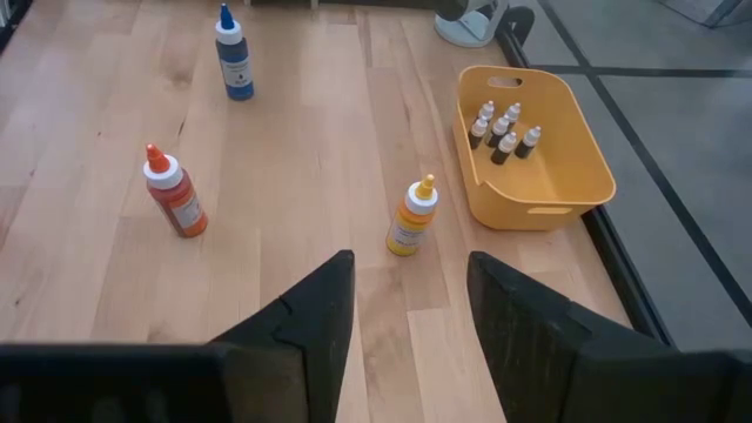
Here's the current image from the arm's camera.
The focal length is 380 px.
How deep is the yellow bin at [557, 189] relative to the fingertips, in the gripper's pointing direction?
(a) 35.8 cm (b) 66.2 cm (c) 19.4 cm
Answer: (a) 35.8 cm
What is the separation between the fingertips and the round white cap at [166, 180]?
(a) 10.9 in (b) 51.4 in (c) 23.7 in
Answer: (a) 10.9 in
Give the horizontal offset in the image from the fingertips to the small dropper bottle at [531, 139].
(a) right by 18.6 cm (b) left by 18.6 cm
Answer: (a) right by 18.6 cm
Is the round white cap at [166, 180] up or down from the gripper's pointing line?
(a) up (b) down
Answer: (b) down
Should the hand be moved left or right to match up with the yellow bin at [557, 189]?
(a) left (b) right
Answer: (b) right
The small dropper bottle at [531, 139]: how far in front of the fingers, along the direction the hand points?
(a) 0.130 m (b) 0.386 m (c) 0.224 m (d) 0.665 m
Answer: (b) 0.386 m
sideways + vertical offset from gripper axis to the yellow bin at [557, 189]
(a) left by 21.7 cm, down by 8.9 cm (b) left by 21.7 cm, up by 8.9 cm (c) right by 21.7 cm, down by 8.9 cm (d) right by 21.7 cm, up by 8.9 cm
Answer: (c) right by 21.7 cm, down by 8.9 cm
